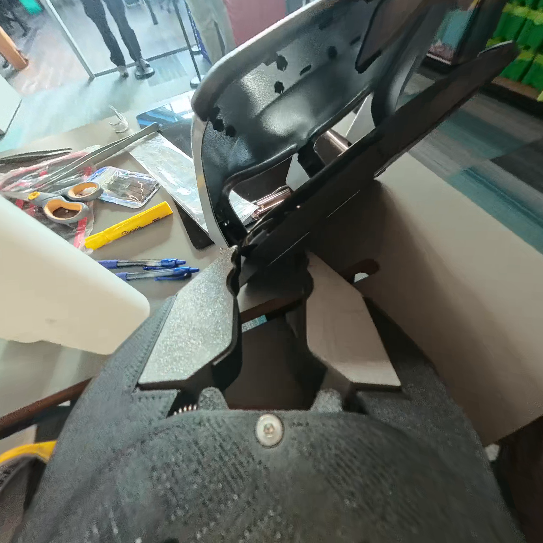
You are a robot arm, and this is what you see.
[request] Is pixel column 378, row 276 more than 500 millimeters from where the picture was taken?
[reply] no
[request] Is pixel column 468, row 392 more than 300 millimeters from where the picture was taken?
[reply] no
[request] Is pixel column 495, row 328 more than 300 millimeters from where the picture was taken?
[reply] no
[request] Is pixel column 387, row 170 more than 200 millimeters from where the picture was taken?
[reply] yes
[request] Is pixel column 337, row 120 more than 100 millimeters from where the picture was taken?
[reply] yes
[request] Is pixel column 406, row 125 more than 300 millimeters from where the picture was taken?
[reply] no
